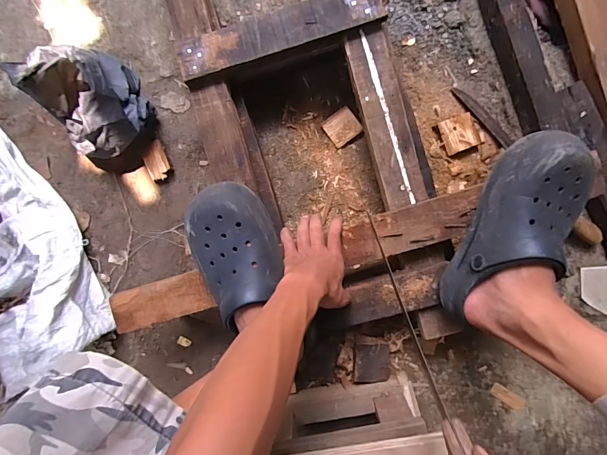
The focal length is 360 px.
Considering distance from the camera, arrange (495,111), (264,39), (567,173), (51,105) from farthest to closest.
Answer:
(495,111) → (51,105) → (264,39) → (567,173)

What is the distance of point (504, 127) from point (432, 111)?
13.9 cm

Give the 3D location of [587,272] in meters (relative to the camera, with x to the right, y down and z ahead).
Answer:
(0.513, 0.081, 0.666)

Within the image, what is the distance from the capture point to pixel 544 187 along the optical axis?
436 mm

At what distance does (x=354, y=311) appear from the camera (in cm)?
56.5

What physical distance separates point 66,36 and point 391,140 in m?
0.64

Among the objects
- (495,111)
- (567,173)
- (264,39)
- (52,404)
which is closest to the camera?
(52,404)

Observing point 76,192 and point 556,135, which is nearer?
point 556,135

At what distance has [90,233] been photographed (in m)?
0.69

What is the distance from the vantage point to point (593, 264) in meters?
0.67

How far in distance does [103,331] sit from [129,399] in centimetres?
44.4

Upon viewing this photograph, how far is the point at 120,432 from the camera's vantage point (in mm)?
263

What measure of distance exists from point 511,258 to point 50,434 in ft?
1.54

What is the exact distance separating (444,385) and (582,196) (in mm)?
407

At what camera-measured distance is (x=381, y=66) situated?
566 millimetres

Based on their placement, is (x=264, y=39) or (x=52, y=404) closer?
(x=52, y=404)

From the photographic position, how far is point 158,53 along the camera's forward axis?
68.5 cm

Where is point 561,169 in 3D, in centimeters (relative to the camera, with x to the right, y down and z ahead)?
(29.7, -6.7, 42.4)

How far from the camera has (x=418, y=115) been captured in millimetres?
674

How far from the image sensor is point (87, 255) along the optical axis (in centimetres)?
67.3

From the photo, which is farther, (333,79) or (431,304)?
(333,79)

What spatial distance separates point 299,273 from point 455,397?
17.81 inches

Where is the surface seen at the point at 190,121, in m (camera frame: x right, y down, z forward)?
(-0.216, -0.202, 0.690)
